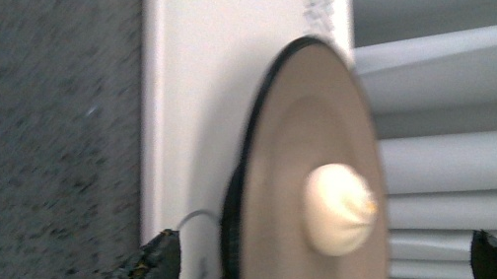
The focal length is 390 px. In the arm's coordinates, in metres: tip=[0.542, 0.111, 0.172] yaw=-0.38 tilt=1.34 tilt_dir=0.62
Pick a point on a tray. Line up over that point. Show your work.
Tray: pixel (217, 60)
Where the gripper would land: (63, 261)
Error right in the picture ≈ 0.052 m
Error up in the picture ≈ 0.119 m
Picture right, in the arm's axes = (cos(yaw), sin(yaw)) = (cos(-0.38), sin(-0.38)) = (0.929, -0.371)
Picture up, in the arm's axes = (-sin(yaw), cos(yaw)) = (0.371, 0.929)
Move = error right * picture right + error up * picture up = 0.052 * (0.929, -0.371) + 0.119 * (0.371, 0.929) = (0.092, 0.091) m
New position = tip + move = (0.542, 0.111) + (0.092, 0.091) = (0.634, 0.202) m
Length of the move = sqrt(0.092^2 + 0.091^2) = 0.129 m
Lined up before moving (within 0.02 m)? 0.129 >= 0.02, so no
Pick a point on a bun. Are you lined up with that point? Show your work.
Bun: pixel (339, 209)
Where the gripper would land: (63, 261)
Error right in the picture ≈ 0.124 m
Error up in the picture ≈ 0.048 m
Picture right, in the arm's axes = (cos(yaw), sin(yaw)) = (cos(-0.38), sin(-0.38)) = (0.929, -0.371)
Picture up, in the arm's axes = (-sin(yaw), cos(yaw)) = (0.371, 0.929)
Move = error right * picture right + error up * picture up = 0.124 * (0.929, -0.371) + 0.048 * (0.371, 0.929) = (0.133, -0.001) m
New position = tip + move = (0.542, 0.111) + (0.133, -0.001) = (0.675, 0.110) m
Length of the move = sqrt(0.133^2 + (-0.001)^2) = 0.133 m
Lined up (within 0.02 m)? 0.133 >= 0.02, so no
